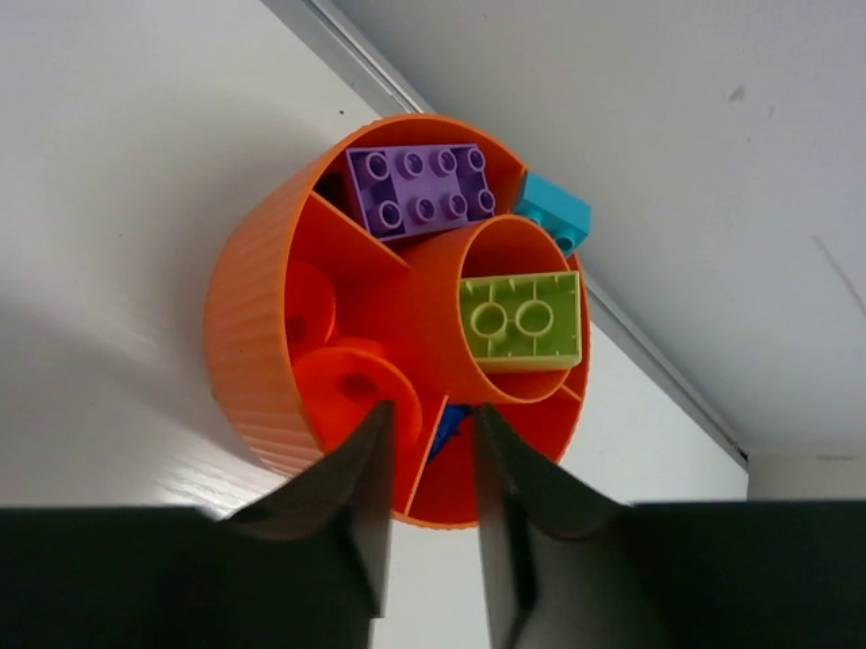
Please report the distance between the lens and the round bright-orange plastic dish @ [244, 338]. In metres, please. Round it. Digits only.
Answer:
0.16
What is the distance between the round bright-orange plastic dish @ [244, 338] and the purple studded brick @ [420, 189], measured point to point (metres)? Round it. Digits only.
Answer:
0.08
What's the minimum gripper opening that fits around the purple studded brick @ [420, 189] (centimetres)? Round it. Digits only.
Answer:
3
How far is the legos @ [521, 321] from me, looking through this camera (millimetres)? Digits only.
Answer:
189
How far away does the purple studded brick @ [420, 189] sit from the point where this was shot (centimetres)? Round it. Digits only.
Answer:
19
